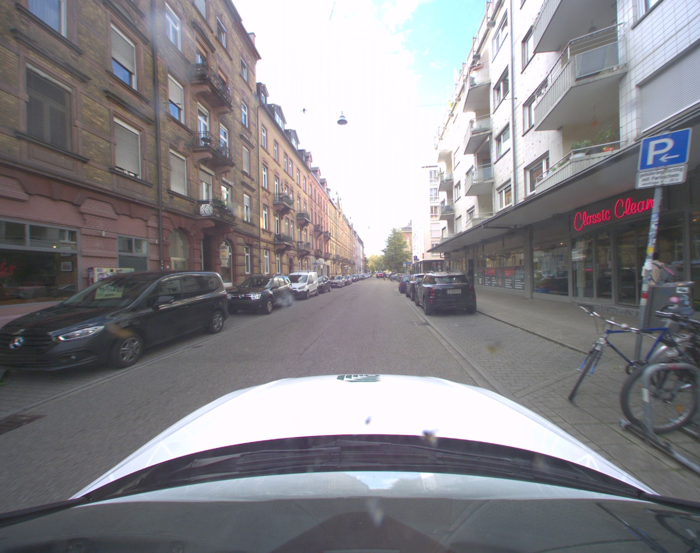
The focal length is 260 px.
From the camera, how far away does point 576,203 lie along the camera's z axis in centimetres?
862

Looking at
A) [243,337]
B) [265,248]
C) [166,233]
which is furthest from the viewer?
[265,248]

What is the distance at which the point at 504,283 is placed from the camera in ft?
48.1

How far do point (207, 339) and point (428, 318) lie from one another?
21.8ft

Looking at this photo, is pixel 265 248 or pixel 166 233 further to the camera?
pixel 265 248

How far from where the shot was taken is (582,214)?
872cm

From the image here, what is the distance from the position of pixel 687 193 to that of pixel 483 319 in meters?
5.21

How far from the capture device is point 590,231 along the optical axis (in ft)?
29.5

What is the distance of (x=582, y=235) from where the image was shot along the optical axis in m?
9.38

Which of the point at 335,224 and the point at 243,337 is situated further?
the point at 335,224

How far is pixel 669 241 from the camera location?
10366 millimetres

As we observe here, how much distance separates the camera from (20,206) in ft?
23.0

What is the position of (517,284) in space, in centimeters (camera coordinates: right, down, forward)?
(823, 49, 1322)

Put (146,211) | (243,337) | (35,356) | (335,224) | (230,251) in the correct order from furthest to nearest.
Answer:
(335,224) > (230,251) > (146,211) > (243,337) > (35,356)

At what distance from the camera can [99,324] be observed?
4.48 metres

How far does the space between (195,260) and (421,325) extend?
38.5 feet

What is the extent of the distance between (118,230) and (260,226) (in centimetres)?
1166

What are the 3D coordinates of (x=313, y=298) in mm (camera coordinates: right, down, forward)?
(-2694, 1525, 17037)

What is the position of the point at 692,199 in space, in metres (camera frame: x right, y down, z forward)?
(7.38, -1.63, 5.73)

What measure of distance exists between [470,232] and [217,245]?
1458 centimetres

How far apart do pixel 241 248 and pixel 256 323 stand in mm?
10660

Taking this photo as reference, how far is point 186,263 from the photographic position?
518 inches

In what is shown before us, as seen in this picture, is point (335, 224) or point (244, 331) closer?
point (244, 331)
